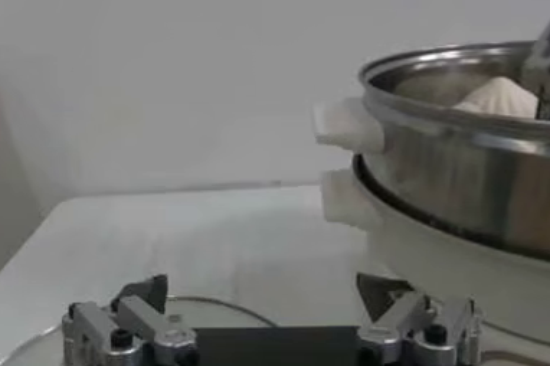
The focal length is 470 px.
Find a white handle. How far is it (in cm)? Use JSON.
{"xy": [347, 128], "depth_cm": 32.3}
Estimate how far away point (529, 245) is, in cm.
24.4
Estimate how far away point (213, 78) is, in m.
0.667
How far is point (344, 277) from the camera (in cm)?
48.7
